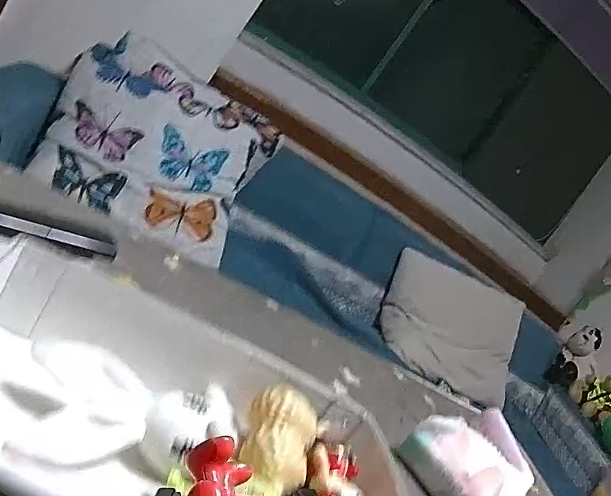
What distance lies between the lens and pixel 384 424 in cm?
60.8

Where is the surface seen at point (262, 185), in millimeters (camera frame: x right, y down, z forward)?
(-145, -216, 2001)

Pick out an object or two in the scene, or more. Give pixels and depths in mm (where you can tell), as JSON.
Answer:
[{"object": "blonde doll", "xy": [281, 431], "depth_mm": 335}, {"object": "white cloth", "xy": [68, 407]}]

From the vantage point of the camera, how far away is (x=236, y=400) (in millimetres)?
401

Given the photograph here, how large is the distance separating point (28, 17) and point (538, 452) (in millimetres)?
2502

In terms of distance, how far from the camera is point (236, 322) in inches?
23.67

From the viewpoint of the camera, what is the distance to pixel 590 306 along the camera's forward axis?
8.949 feet

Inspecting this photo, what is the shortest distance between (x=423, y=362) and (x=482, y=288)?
0.402 meters

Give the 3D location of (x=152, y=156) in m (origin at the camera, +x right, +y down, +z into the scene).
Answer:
(-0.427, -0.270, 1.632)

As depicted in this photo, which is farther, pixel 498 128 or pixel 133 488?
pixel 498 128

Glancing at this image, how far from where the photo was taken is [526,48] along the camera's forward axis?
2.849m

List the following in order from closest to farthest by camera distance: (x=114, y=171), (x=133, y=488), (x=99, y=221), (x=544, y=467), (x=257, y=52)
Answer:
1. (x=133, y=488)
2. (x=99, y=221)
3. (x=114, y=171)
4. (x=544, y=467)
5. (x=257, y=52)

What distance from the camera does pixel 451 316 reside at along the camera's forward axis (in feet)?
7.082

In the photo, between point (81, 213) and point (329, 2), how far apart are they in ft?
7.660

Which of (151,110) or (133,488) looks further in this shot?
(151,110)

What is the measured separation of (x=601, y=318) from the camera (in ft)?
8.639

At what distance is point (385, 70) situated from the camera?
278.5 cm

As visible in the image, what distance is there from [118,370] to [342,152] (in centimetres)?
220.4
